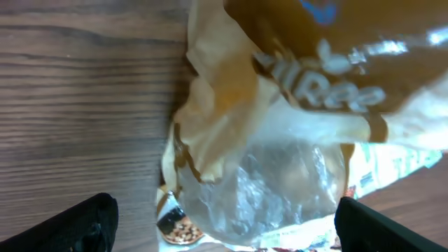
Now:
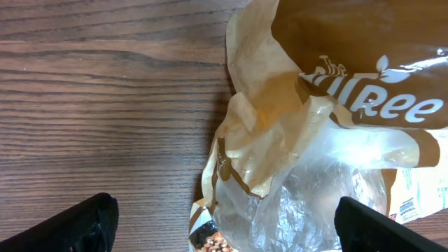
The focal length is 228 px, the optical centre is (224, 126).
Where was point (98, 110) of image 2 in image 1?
[42, 96]
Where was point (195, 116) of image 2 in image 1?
[153, 99]
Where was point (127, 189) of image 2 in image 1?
[85, 179]
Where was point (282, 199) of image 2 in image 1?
[240, 180]
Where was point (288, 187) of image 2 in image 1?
[245, 168]
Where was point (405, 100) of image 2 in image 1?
moved
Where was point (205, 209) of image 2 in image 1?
[171, 195]
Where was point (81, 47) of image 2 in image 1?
[10, 21]
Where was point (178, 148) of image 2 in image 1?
[138, 134]
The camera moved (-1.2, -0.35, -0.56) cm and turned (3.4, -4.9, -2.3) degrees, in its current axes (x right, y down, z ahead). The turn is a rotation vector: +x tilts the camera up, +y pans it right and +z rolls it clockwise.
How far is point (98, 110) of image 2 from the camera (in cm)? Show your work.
Same point in image 1: (42, 96)
Lens distortion: small
Without the rotation = (42, 96) rotated by (-3.4, 4.9, 2.3) degrees = (74, 105)
Disparity in x = 74 - 98 = -24 px
Pixels from centre = 74 - 224 = -150 px
Depth = (focal length * move right - pixels from centre * move ahead) / disparity = (228 * (-1.2) - (-150) * (-0.56)) / (-24) = (-273.6 - 84) / (-24) = -357.6 / (-24) = 14.9 cm
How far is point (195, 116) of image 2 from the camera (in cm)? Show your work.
Same point in image 1: (153, 99)
Lens distortion: small
Without the rotation = (153, 99) rotated by (-3.4, 4.9, 2.3) degrees = (175, 111)
Disparity in x = 175 - 195 = -20 px
Pixels from centre = 175 - 224 = -49 px
Depth = (focal length * move right - pixels from centre * move ahead) / disparity = (228 * (-1.2) - (-49) * (-0.56)) / (-20) = (-273.6 - 27.44) / (-20) = -301.04 / (-20) = 15.1 cm
